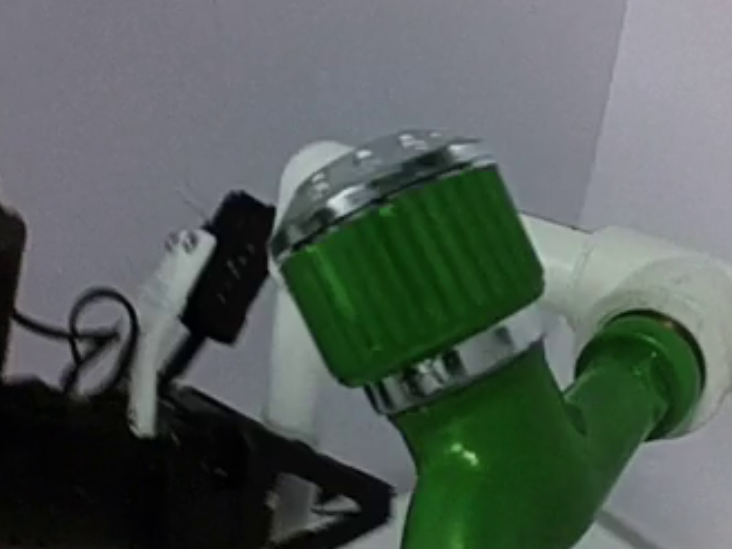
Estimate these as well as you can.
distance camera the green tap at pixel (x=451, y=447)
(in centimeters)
13.5 cm
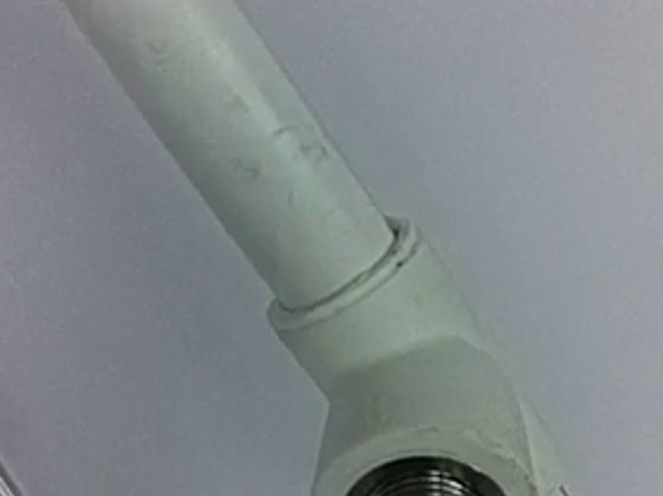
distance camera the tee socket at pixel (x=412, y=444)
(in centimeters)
12.9 cm
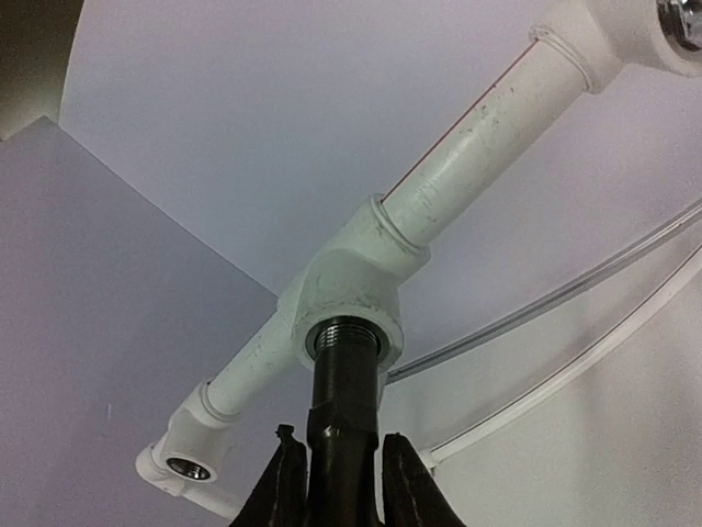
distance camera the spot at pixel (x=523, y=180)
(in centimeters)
46.3 cm
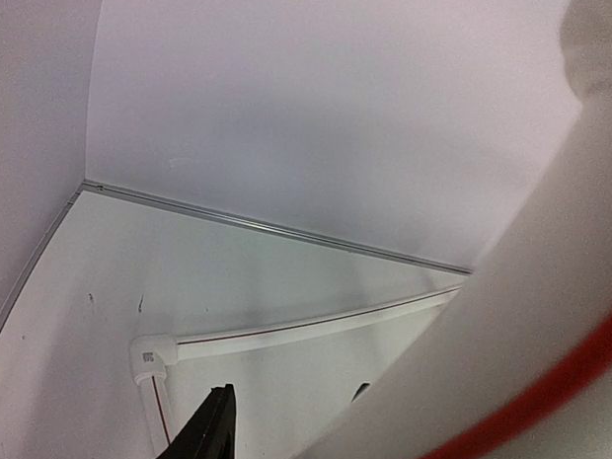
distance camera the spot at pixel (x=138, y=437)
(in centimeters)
25.6 cm
